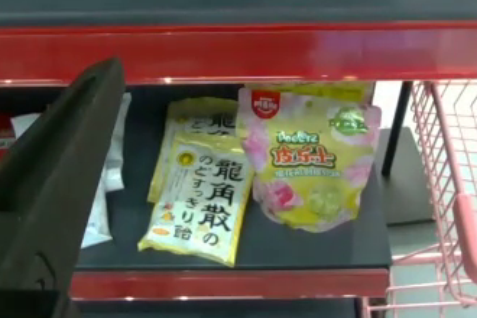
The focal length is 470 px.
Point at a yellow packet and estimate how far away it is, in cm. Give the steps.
Pixel: (197, 220)
Edges: (186, 253), (212, 136)
Size in the image = √((212 − 186)² + (253 − 136)²) = 120 px
Real size ≈ 17.7 cm
Distance from the camera = focal length × real size / size in the image = 470 × 17.7 / 120 = 69.3 cm
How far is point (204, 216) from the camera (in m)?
0.643
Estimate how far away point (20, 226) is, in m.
0.076
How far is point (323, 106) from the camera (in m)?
0.553
